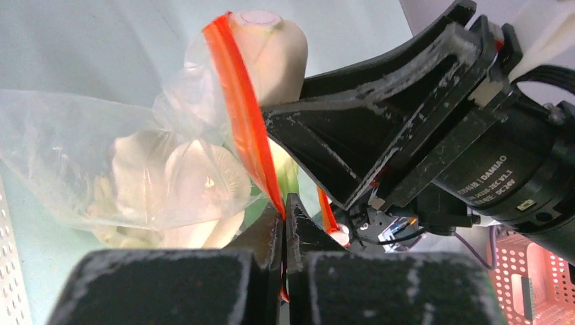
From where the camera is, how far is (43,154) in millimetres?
291

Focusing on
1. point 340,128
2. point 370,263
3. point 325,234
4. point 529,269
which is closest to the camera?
point 370,263

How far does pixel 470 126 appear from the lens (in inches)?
4.58

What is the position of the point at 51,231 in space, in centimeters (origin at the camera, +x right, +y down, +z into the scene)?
(-23.8, 6.9, 28.8)

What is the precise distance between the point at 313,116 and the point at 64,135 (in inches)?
11.31

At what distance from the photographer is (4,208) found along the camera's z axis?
27.1cm

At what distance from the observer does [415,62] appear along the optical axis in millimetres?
119

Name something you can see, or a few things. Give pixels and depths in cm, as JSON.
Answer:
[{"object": "red-orange zipper", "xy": [245, 115], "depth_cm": 12.5}]

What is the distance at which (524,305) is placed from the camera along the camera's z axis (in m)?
0.57

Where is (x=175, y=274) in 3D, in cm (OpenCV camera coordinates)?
(-1.3, 1.2, 3.2)

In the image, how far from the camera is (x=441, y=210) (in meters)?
0.39

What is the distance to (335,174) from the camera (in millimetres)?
164

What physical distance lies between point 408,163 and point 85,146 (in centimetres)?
32.2

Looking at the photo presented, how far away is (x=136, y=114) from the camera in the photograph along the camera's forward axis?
0.33 metres

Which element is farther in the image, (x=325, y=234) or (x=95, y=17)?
(x=95, y=17)

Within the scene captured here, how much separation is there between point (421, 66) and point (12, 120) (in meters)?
0.36

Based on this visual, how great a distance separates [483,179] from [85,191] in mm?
347

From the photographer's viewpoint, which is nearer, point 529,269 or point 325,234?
point 325,234
